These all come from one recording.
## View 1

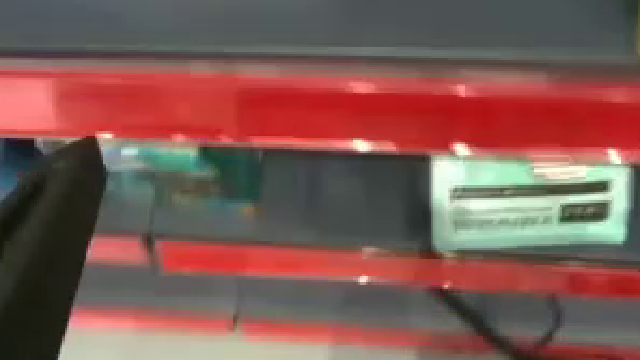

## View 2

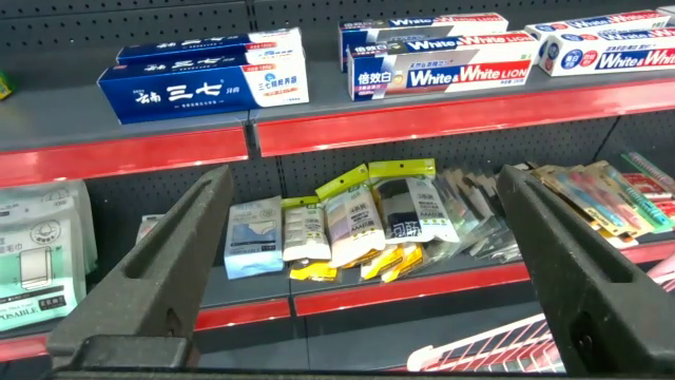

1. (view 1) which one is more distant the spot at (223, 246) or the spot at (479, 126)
the spot at (223, 246)
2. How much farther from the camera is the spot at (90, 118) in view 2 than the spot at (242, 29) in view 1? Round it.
0.12 m
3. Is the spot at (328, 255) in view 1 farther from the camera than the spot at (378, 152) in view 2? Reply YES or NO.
NO
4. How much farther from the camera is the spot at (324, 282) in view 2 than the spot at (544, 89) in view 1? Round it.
0.45 m
